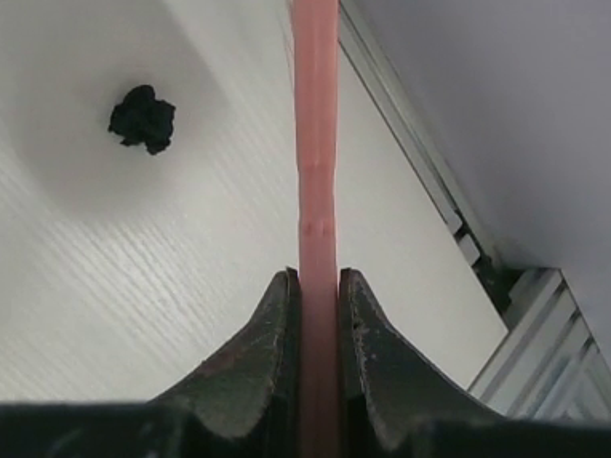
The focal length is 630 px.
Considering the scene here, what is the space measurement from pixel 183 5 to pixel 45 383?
0.610ft

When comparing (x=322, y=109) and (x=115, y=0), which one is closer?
(x=322, y=109)

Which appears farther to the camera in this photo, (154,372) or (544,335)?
(544,335)

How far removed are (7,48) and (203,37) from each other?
0.296 feet

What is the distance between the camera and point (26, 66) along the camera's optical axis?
0.887 feet

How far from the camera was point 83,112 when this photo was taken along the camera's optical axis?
284mm

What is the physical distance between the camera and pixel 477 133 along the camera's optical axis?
0.41 meters

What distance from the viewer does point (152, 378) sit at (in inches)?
12.08

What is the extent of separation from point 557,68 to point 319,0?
238mm

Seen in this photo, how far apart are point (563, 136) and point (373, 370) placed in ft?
1.03

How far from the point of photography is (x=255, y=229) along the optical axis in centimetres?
33.2

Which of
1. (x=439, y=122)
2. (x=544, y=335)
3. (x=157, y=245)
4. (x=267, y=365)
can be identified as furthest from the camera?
(x=544, y=335)

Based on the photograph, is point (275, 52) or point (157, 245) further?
point (275, 52)

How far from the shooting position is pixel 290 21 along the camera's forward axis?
338 millimetres

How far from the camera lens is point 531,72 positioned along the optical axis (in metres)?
0.35

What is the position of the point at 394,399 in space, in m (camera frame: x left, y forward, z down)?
(-0.011, 0.081, 0.022)

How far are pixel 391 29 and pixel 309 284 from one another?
11.50 inches

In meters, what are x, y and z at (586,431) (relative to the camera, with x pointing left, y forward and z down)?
(-0.016, 0.035, 0.011)

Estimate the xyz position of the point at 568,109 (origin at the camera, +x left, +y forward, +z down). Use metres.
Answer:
(-0.150, 0.346, -0.068)

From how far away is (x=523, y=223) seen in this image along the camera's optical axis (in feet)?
1.46

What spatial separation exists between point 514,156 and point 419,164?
63mm

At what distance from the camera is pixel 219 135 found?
319 millimetres

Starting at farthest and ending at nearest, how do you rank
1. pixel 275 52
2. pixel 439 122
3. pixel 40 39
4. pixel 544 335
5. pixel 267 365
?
pixel 544 335 > pixel 439 122 > pixel 275 52 > pixel 40 39 > pixel 267 365
